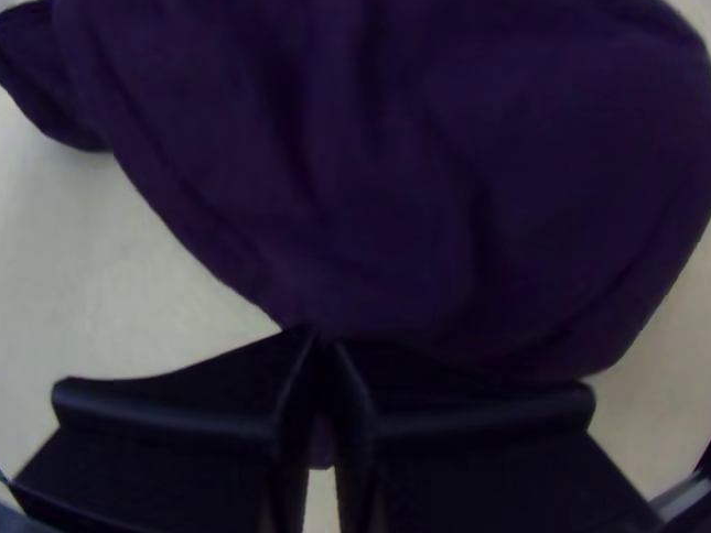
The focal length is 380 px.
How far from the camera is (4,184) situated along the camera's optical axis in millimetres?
231

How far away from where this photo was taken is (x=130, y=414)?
0.037m

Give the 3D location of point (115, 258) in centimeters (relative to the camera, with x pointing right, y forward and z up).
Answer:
(-13.7, 18.6, 0.2)

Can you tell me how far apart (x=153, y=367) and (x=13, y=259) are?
184 mm

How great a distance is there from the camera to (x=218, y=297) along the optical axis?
169mm

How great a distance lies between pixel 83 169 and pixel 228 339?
6.40 inches

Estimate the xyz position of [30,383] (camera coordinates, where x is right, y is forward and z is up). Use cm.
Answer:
(-24.2, 19.8, -9.9)

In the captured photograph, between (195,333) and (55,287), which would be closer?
(195,333)

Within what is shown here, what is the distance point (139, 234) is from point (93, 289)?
0.051m

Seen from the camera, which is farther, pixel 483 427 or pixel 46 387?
pixel 46 387

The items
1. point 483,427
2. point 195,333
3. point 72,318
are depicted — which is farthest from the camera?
point 72,318

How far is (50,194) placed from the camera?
0.682 ft

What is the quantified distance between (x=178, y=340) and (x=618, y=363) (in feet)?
0.671

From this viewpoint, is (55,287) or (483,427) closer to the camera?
(483,427)

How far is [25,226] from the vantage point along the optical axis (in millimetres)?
213

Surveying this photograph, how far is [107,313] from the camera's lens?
183 mm

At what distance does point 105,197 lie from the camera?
0.193 meters

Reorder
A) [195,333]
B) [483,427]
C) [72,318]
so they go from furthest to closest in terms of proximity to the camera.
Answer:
[72,318] → [195,333] → [483,427]

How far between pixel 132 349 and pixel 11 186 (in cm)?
22.1

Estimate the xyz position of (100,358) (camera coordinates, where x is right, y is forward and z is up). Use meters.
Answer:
(-0.148, 0.182, -0.058)

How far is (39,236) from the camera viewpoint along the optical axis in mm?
207

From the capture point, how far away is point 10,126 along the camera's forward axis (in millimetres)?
242

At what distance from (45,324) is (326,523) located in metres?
0.222
